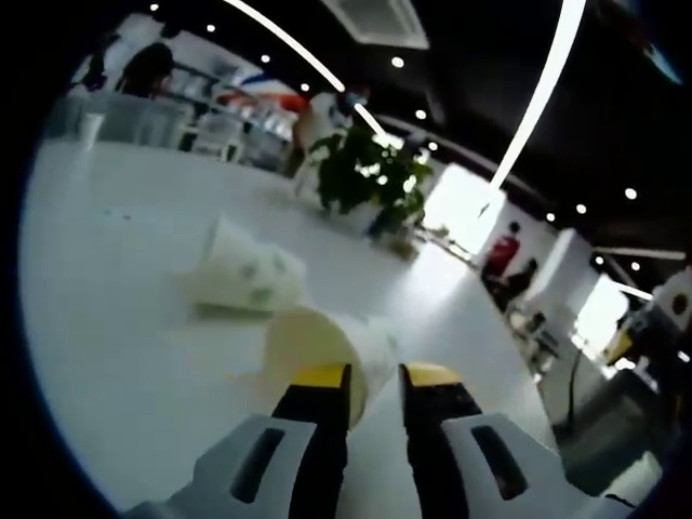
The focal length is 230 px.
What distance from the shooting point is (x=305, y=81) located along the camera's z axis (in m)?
4.003

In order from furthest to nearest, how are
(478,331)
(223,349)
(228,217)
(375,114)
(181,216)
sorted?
(375,114) > (478,331) > (228,217) > (181,216) > (223,349)

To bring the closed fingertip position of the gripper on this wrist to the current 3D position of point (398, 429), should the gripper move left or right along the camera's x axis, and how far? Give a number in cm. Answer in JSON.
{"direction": "right", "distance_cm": 2.3}

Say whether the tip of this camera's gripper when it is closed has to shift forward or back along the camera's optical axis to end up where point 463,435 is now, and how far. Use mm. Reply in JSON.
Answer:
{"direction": "back", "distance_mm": 74}

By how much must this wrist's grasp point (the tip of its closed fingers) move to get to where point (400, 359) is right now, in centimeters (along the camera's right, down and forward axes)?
(3.3, 4.7, 10.1)

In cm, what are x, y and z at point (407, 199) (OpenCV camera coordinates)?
(10.0, -18.5, 61.6)

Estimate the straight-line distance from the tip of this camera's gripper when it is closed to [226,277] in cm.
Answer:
10.4

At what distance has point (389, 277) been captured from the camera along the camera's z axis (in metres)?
0.460

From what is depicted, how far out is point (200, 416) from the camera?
7.7cm

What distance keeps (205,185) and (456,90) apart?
361.3cm

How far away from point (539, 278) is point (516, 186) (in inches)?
86.70

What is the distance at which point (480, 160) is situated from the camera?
4.147 m

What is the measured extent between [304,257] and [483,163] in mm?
5063

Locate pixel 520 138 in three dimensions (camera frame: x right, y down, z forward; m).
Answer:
(1.928, -1.642, 2.169)

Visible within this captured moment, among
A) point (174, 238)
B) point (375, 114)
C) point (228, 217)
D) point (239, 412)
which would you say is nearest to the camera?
point (239, 412)

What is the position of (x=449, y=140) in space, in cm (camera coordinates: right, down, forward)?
(168.7, -272.4, 423.5)

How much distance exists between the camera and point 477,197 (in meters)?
4.797

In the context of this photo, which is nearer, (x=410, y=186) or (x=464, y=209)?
(x=410, y=186)

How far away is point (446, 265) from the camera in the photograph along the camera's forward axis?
1065 mm

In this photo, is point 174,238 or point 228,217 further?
point 228,217

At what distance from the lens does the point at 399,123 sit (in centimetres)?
458.8

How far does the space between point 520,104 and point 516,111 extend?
8.87 inches

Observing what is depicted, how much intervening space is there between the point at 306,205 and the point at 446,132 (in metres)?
4.759

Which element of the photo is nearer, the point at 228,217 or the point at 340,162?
the point at 228,217

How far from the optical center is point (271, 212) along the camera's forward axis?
451 millimetres

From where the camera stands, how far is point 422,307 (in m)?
0.396

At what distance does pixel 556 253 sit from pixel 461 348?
5.258m
